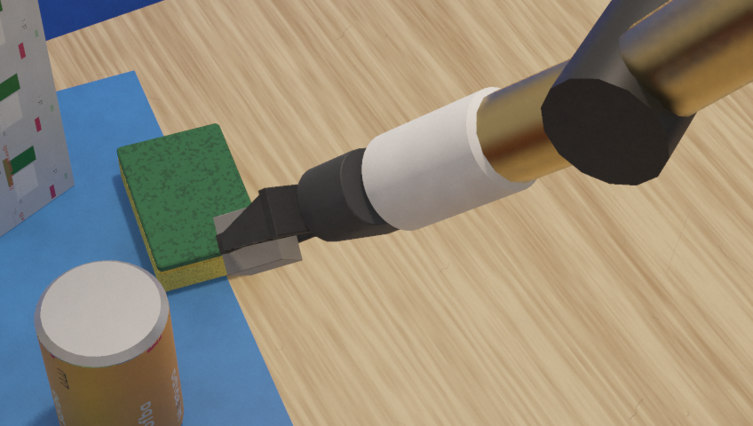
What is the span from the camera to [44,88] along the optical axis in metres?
1.009

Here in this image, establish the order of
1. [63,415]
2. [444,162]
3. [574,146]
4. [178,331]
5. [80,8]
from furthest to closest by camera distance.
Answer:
[80,8] > [178,331] > [63,415] > [444,162] > [574,146]

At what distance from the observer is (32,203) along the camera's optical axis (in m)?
1.062

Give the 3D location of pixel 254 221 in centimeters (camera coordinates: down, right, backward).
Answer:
(0.4, -5.8, -76.2)

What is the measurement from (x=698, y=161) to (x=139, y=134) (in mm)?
389

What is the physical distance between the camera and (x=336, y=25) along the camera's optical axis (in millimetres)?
1195

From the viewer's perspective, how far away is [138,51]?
117.4 cm

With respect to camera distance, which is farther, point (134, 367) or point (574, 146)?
point (134, 367)

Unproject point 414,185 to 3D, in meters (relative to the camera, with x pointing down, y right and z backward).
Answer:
(-0.012, 0.017, -0.713)

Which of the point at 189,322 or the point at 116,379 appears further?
the point at 189,322

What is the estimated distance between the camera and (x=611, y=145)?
25.05 inches

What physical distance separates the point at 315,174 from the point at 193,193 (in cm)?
31.4

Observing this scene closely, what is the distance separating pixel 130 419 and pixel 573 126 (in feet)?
1.226

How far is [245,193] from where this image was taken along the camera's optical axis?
3.434 ft

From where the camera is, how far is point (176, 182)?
1.053 m

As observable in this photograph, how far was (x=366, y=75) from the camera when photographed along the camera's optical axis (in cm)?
116.0

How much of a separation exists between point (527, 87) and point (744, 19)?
12.9 cm
